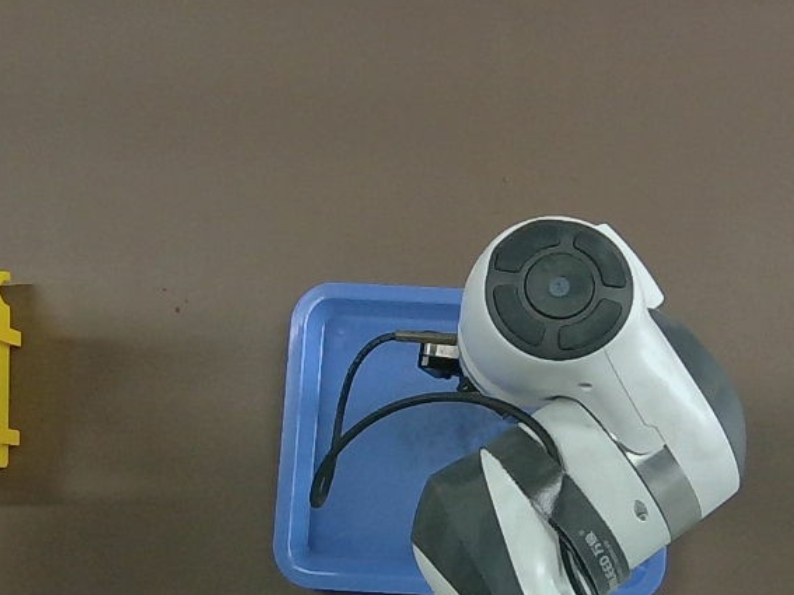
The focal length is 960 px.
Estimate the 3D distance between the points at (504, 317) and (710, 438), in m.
0.12
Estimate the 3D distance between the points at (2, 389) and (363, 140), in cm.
38.7
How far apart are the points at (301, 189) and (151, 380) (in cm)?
21.9
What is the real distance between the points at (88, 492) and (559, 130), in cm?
53.2
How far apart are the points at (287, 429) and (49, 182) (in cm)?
32.1
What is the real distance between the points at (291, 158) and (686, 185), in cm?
36.4
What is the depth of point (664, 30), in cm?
89.1
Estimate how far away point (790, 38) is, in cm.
89.3
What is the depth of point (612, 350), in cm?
43.5
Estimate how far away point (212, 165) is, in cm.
88.4
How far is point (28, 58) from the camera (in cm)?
88.7
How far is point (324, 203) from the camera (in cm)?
87.9
